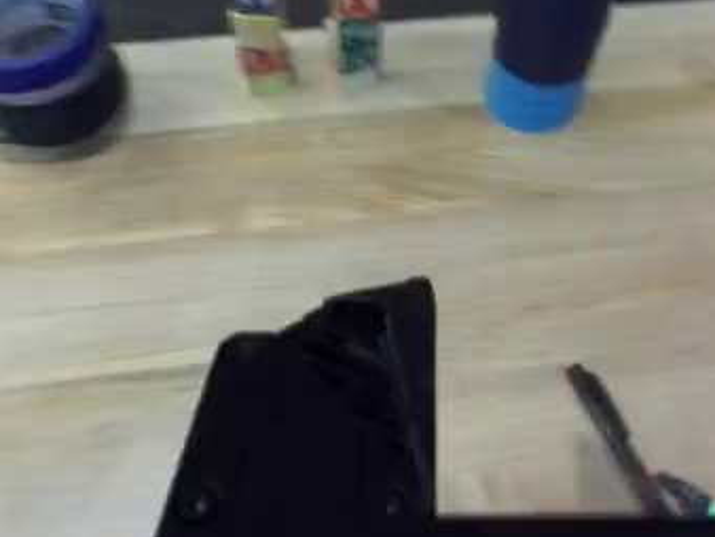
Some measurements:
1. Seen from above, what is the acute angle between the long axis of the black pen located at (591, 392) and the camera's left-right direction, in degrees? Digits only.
66
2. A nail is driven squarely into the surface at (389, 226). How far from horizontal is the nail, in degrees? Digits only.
90
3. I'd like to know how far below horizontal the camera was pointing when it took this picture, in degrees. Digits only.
64
